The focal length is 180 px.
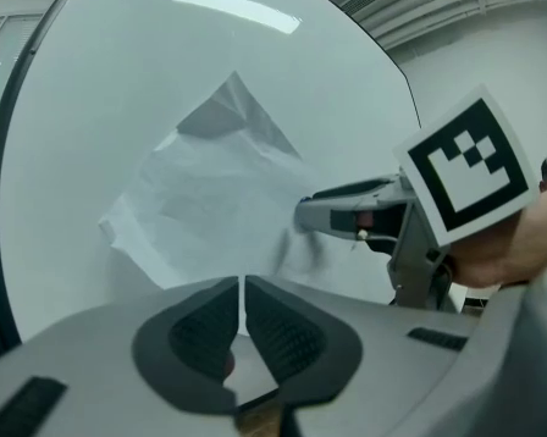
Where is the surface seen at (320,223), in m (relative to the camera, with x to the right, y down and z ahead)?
(0.046, 0.006, 0.183)

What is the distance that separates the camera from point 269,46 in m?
0.191

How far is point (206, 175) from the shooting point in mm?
155

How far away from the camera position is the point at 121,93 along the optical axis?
0.336ft

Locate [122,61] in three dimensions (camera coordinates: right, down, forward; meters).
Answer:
(-0.136, -0.143, 0.096)

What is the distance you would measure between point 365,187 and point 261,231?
0.411 ft

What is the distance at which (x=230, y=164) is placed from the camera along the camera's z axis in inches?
6.62

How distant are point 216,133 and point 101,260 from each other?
15.2 cm

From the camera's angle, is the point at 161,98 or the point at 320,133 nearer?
the point at 161,98

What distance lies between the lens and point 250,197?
185 mm

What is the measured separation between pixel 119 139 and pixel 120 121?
0.056ft

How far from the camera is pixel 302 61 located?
229mm

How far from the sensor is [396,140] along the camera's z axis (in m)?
0.444

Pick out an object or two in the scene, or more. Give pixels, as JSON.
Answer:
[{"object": "big glossy white whiteboard", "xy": [81, 59]}]

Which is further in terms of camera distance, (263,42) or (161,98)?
(263,42)

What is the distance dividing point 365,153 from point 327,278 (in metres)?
0.239

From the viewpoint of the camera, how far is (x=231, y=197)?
0.563 ft
